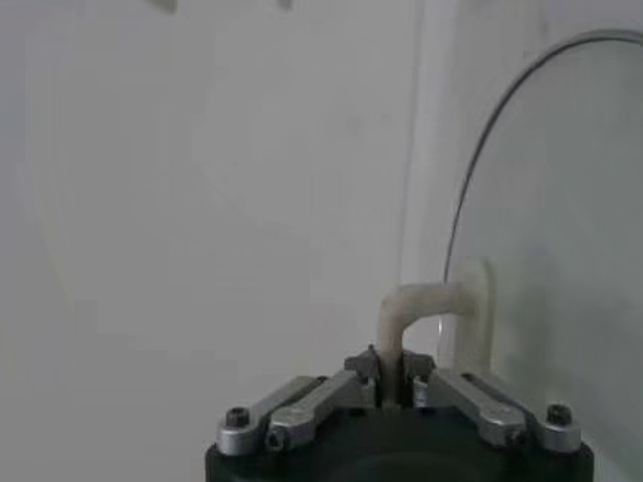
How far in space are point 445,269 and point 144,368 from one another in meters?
0.36

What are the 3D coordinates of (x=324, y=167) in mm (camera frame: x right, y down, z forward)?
(4, -80, 536)

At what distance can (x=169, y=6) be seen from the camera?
502 mm

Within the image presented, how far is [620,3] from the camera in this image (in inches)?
6.52

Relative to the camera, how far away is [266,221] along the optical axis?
542 millimetres

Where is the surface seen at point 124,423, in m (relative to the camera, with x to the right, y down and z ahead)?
(-0.224, 0.209, 0.570)

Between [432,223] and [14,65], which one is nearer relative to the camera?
[432,223]

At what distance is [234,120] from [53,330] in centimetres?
30.0

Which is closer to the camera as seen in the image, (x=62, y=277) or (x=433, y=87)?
(x=433, y=87)

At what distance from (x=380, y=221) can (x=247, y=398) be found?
260 millimetres

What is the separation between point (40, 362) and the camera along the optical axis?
55.3 cm

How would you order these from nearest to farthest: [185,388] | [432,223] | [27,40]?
[432,223]
[27,40]
[185,388]

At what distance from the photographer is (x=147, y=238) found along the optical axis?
0.54 meters

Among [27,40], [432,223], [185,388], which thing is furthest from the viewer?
[185,388]

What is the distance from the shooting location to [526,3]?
25.0 centimetres

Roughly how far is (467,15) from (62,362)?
534mm

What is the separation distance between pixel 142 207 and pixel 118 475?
31.6cm

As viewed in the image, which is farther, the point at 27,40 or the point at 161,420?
the point at 161,420

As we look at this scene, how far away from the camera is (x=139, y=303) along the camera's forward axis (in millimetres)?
548

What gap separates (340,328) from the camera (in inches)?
22.41

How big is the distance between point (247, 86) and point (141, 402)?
0.37 m

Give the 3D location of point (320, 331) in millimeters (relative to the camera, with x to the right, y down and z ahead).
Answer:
(-1, 106, 569)

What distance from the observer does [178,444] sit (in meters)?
0.58
